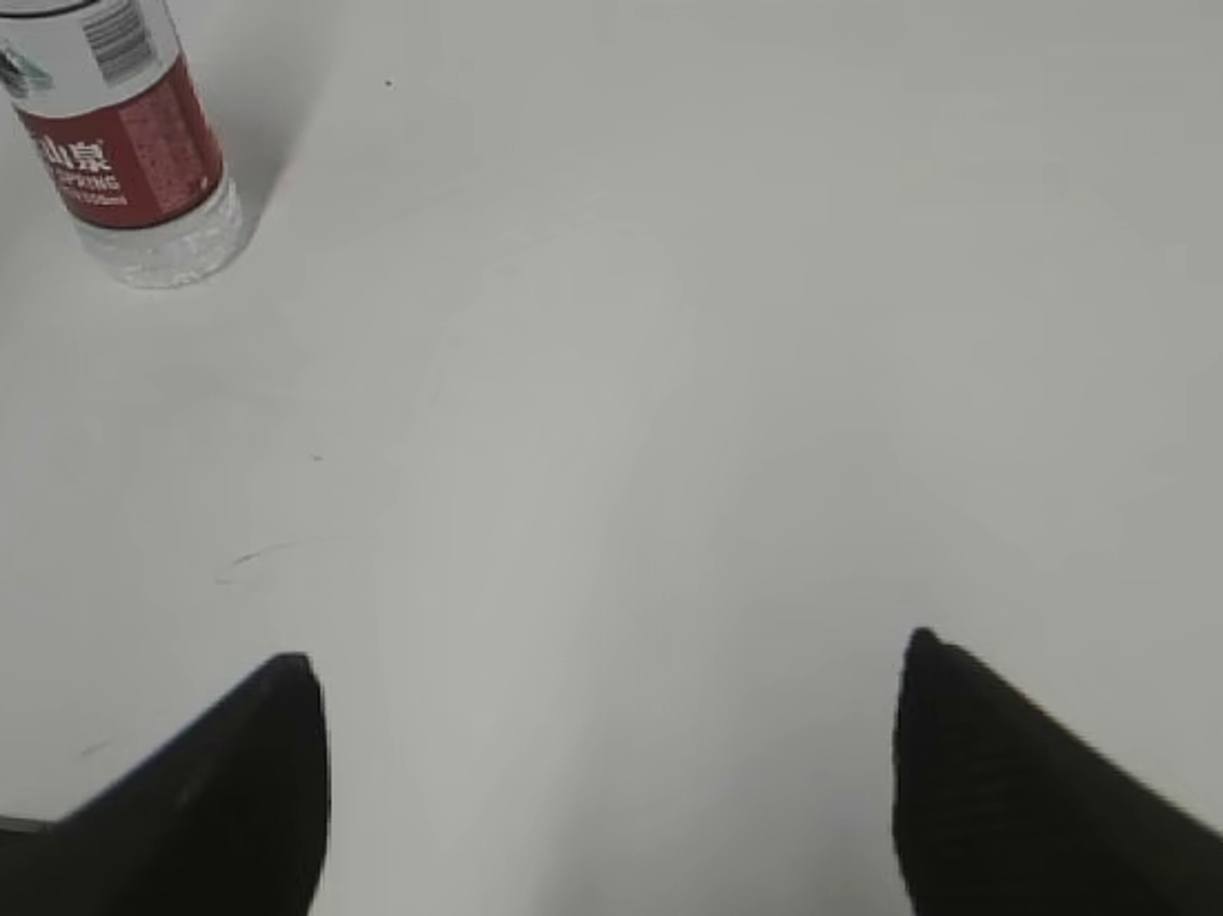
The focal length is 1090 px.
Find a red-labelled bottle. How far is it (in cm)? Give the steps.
Pixel: (116, 134)
Edge pixels: (41, 157), (197, 93)
Span in pixels = √((197 - 41)² + (157 - 93)²) = 169 px
True span ≈ 5.8 cm
Distance from the camera = focal length · true span / span in pixels = 1090 · 5.8 / 169 = 37.4 cm
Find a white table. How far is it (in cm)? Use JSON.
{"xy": [748, 354], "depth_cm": 42.7}
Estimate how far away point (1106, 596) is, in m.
0.369
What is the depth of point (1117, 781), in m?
0.090
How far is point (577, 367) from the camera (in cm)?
42.3
